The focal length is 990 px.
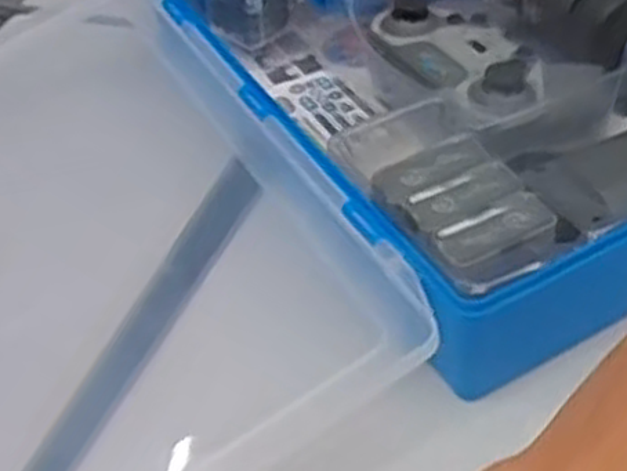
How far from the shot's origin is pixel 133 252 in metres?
0.581

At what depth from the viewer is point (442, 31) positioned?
564mm

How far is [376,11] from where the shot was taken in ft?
1.960

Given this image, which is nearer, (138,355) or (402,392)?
(402,392)

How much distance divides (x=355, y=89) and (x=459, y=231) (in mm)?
210

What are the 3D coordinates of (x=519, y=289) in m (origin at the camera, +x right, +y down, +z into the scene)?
(0.086, 0.022, 0.406)

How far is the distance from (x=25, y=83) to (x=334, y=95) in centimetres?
18.5

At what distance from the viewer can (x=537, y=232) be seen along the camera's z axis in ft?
1.391

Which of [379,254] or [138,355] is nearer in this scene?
[379,254]

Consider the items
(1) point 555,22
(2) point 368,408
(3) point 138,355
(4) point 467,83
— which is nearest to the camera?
(2) point 368,408

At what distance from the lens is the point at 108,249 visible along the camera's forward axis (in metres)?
0.578

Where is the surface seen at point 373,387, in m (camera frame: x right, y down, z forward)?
(0.025, 0.062, 0.408)

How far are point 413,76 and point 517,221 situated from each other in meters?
0.142

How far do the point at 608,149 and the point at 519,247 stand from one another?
0.112 meters

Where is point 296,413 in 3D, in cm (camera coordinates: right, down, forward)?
(-0.7, 7.2, 40.5)

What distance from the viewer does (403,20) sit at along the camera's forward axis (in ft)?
1.878

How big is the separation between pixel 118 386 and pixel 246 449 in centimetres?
9.2

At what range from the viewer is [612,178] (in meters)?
0.477

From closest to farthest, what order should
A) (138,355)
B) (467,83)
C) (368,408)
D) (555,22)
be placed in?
(368,408), (138,355), (467,83), (555,22)

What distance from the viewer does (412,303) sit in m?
0.405

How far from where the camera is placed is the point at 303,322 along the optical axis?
53.1 cm

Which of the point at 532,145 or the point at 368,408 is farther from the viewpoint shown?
the point at 532,145
